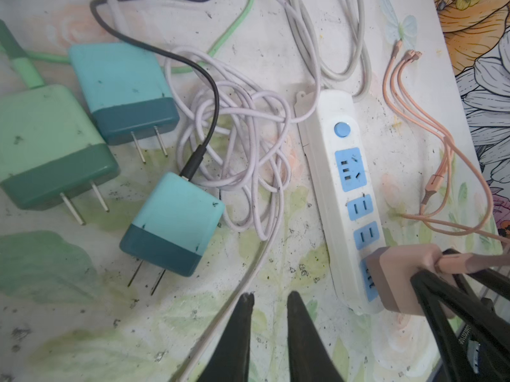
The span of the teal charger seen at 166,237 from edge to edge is 3.9 centimetres.
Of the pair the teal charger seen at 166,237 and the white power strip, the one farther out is the white power strip.
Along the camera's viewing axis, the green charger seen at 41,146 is 9.6 centimetres out.
